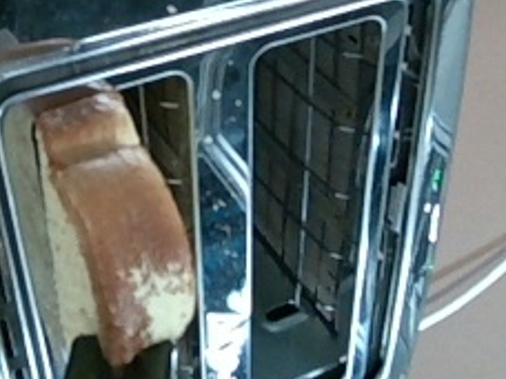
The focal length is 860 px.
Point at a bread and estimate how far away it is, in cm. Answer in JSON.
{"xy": [125, 278], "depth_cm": 15.4}
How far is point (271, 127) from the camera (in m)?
0.272
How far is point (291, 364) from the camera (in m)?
0.283
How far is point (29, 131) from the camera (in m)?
0.177
